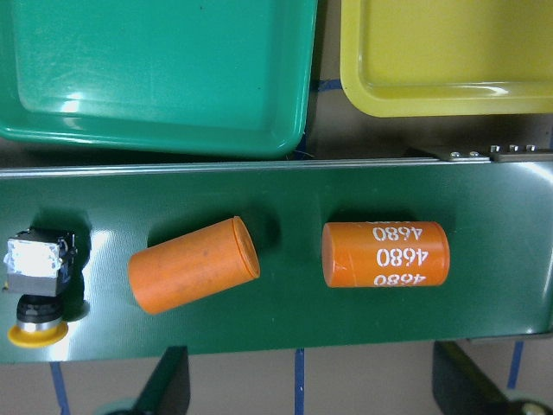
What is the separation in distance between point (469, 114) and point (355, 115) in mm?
85

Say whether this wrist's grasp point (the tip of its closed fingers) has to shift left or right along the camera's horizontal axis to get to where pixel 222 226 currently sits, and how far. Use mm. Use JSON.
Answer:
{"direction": "left", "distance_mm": 47}

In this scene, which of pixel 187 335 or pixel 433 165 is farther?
pixel 187 335

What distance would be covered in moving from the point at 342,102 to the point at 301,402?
29.3 cm

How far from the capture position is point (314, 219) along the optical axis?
27.6 centimetres

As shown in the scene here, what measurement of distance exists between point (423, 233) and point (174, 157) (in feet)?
0.63

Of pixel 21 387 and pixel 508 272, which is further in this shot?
pixel 21 387

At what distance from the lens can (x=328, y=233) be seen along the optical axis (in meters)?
0.26

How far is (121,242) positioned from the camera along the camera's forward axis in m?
0.27

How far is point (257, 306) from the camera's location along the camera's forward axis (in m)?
0.29

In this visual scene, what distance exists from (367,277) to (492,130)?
0.613 feet

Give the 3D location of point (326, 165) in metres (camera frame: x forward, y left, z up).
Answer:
(0.271, -0.032, 0.028)

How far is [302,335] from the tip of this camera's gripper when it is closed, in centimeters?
14.5

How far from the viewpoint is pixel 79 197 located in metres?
0.26

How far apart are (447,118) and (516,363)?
0.882 ft

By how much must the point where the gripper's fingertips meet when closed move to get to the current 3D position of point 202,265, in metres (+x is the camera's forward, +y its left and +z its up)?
(0.089, 0.059, 0.022)

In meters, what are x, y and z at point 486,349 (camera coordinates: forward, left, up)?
(0.405, -0.210, -0.144)

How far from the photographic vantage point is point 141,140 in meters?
0.30

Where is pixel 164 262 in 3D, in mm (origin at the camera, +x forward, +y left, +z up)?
(252, 71, -34)

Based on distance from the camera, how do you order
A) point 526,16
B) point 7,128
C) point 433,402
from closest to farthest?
point 7,128 < point 526,16 < point 433,402

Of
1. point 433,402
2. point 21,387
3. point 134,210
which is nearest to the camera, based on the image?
point 134,210

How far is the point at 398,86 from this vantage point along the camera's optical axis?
320mm

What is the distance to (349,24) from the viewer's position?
281 millimetres

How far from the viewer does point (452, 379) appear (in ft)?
0.42

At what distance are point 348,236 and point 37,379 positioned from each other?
0.33 metres

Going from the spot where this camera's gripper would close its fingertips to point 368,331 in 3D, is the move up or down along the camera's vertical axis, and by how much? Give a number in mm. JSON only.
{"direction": "down", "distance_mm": 36}

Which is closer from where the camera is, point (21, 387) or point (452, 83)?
point (452, 83)
